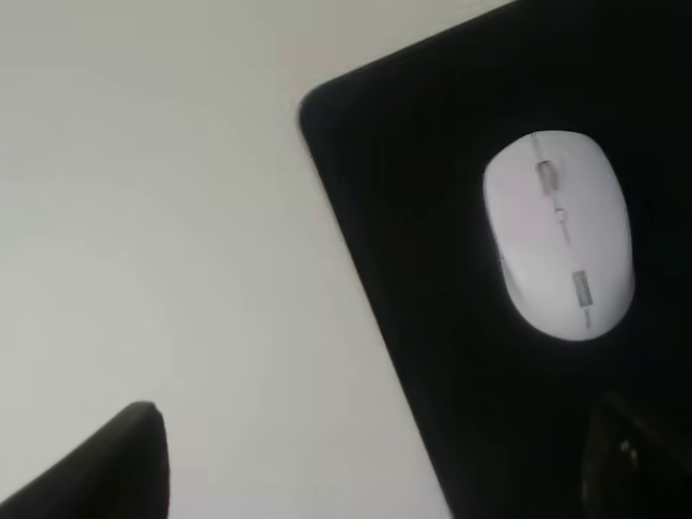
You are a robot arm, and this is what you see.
**Question:** Give me the range from the camera to the spot at pixel 452,285.
(1) 0.34 meters
(2) 0.47 meters
(3) 0.67 meters
(4) 0.24 meters
**Answer:** (1)

**Question:** Give me the range from the camera to the spot at pixel 183,144.
(1) 0.36 meters
(2) 0.55 meters
**Answer:** (1)

**Question:** Give me the range from the camera to the spot at pixel 378,452.
(1) 0.18 meters
(2) 0.36 meters
**Answer:** (2)

**Question:** Give me the range from the camera to the spot at pixel 308,310.
(1) 0.58 meters
(2) 0.36 meters
(3) 0.93 meters
**Answer:** (2)

**Question:** Give me the range from the camera to the spot at pixel 474,348.
(1) 0.66 meters
(2) 0.34 meters
**Answer:** (2)

